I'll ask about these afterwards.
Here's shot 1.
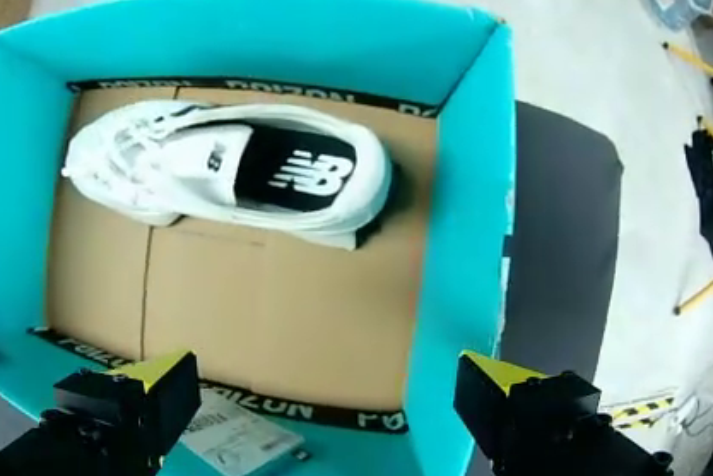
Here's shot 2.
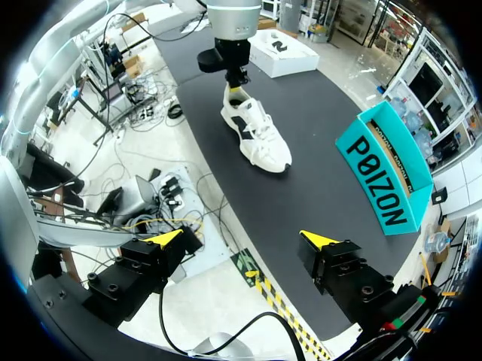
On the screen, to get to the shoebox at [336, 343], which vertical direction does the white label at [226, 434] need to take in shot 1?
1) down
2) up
2)
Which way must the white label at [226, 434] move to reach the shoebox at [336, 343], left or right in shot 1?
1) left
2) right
2)
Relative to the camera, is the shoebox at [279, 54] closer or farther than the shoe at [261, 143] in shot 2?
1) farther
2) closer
1)
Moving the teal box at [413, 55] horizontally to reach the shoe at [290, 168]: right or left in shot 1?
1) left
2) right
1)
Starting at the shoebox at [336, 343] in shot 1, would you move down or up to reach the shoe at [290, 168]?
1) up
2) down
1)
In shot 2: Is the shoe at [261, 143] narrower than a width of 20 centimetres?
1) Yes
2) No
1)
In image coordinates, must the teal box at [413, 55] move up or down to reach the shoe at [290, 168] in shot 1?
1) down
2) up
1)
